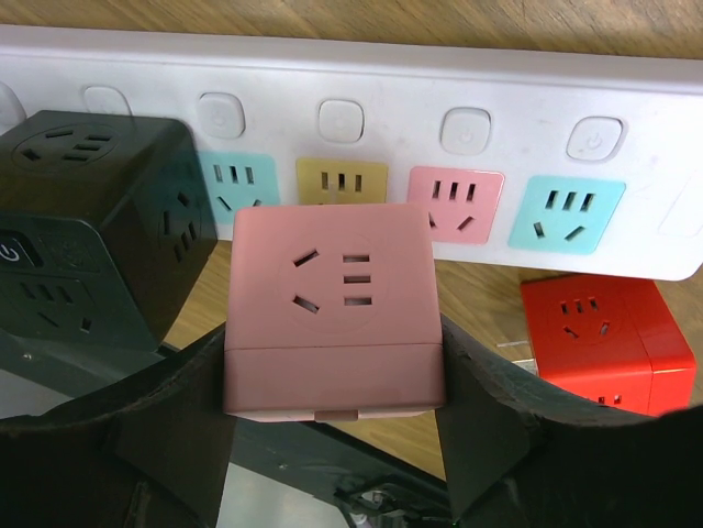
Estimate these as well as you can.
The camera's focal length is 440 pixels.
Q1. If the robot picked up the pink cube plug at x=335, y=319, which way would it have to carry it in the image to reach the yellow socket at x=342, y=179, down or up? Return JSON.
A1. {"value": "up"}

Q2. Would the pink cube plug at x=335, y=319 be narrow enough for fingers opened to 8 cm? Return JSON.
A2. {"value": true}

